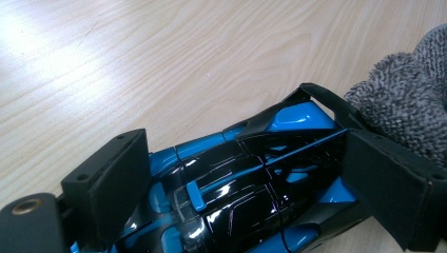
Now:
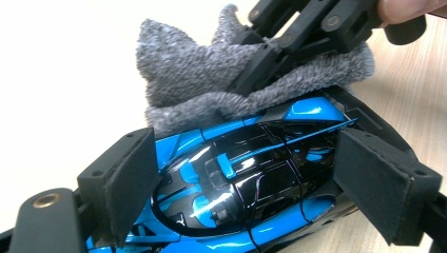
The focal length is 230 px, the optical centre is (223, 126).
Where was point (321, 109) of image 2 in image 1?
[309, 116]
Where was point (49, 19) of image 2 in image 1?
[28, 24]
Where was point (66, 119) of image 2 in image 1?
[46, 134]
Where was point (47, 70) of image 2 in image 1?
[27, 80]
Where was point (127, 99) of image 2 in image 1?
[109, 108]
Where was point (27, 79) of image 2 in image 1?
[6, 92]
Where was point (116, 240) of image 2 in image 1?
on the gripper
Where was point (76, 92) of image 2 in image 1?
[57, 103]
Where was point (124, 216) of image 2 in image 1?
on the gripper
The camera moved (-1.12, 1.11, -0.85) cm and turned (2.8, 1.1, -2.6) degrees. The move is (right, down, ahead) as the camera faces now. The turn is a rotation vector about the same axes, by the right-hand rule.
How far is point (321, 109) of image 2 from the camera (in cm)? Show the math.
In image 1: (309, 116)
Lens distortion: small
Without the rotation = (309, 116) rotated by (-2.8, -1.1, 2.6) degrees = (304, 131)
Parallax in y = 131 - 109 = 22 px
Pixels from centre = 131 - 126 = 5 px
Depth = (focal length * move down - pixels from centre * move ahead) / parallax = (230 * 1.11 - 5 * (-0.85)) / 22 = (255.3 - (-4.25)) / 22 = 259.55 / 22 = 11.8 cm
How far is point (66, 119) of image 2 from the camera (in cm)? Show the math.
In image 1: (46, 134)
Lens distortion: small
Without the rotation = (46, 134) rotated by (-2.8, -1.1, 2.6) degrees = (38, 137)
Parallax in x = 38 - 66 = -28 px
Pixels from centre = 38 - 223 = -185 px
Depth = (focal length * move right - pixels from centre * move ahead) / parallax = (230 * (-1.12) - (-185) * (-0.85)) / (-28) = (-257.6 - 157.25) / (-28) = -414.85 / (-28) = 14.8 cm
